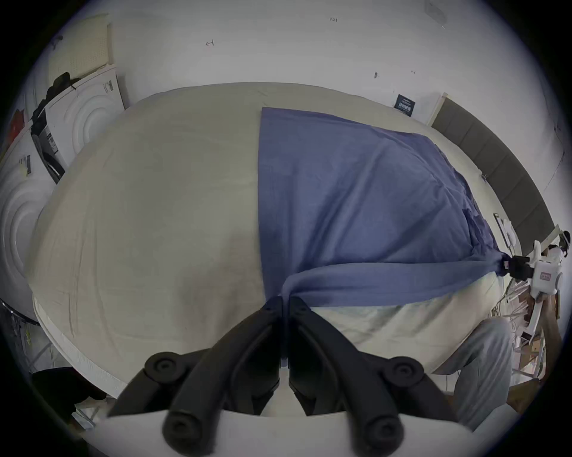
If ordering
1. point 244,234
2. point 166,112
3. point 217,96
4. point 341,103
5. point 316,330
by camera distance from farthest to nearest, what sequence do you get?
point 341,103 → point 217,96 → point 166,112 → point 244,234 → point 316,330

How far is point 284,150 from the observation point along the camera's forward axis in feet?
0.841

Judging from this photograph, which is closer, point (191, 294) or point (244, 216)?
point (191, 294)

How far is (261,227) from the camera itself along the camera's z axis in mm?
184

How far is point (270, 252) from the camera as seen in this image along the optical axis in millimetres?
170

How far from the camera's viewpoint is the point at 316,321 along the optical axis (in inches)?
3.02

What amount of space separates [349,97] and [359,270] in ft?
3.057

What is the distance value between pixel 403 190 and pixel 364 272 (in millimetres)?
171

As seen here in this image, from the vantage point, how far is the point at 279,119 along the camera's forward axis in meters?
0.320

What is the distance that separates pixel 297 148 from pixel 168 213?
0.221 metres

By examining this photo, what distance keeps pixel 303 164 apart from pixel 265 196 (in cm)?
8.4

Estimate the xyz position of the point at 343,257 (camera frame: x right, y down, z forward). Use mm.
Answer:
(62, 31, 173)

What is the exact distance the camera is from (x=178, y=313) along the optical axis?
132 mm

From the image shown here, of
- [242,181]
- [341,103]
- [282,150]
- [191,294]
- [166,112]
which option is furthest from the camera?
[341,103]

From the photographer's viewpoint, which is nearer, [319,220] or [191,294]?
[191,294]

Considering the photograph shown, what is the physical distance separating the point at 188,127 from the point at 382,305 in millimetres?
477

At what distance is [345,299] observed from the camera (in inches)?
5.88

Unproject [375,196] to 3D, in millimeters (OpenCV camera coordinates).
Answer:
(127, -47, 217)

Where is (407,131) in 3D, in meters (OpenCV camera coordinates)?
(0.496, -0.399, 0.496)

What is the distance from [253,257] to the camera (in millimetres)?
169

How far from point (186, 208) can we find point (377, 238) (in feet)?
0.783

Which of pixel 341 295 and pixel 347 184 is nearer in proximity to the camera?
pixel 341 295

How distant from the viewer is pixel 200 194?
7.86 inches
